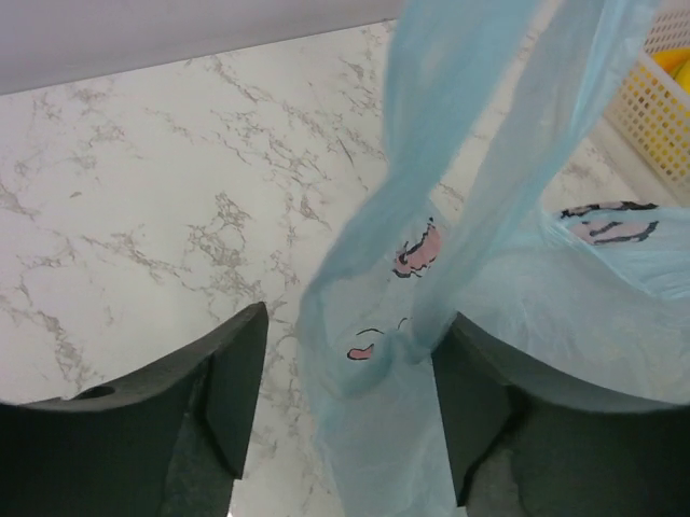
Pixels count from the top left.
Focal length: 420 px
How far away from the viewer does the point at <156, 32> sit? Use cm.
52.1
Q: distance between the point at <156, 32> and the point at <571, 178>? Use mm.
544
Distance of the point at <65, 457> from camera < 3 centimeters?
Nope
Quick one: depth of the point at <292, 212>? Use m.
0.456
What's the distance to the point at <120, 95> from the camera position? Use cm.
50.9
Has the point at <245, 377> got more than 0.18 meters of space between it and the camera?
Nope
